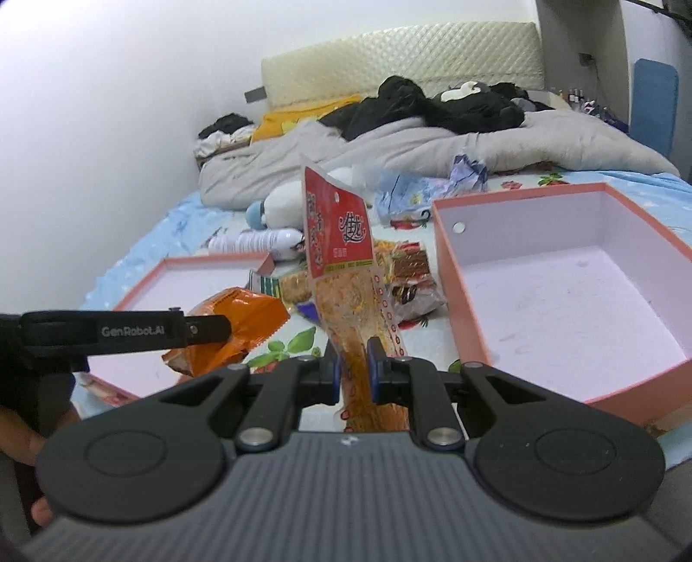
range to the deep pink box at (450, 258): 0.32 metres.
depth reading for pixel (182, 171): 1.76 metres.
camera proximity pixel (553, 153) vs pixel (259, 69): Pixel (553, 153).
